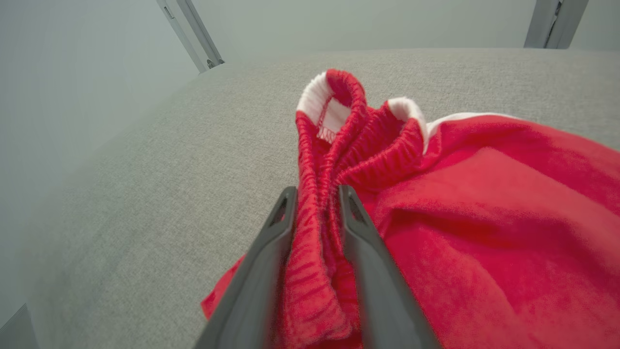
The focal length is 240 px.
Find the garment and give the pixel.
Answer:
(484, 193)

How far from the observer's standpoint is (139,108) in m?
0.730

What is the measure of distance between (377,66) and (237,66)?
29.1cm

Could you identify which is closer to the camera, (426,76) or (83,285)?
(83,285)

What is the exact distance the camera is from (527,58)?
0.803 feet

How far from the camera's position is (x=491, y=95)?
210 millimetres

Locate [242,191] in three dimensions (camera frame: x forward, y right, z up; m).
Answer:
(0.208, -0.059, -0.015)

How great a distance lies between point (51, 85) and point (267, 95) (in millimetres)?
619

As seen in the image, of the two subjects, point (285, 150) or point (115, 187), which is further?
point (115, 187)

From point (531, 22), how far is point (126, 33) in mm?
972

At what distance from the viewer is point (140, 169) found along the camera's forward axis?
289 mm

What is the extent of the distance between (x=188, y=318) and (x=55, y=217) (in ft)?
0.941

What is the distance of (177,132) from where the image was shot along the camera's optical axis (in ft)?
1.077

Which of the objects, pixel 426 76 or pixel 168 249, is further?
pixel 426 76

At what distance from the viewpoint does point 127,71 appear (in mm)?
686

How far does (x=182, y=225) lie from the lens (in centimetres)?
20.4

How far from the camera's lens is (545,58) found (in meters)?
0.238

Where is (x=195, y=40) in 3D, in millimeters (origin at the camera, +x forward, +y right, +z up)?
(886, -433, 498)
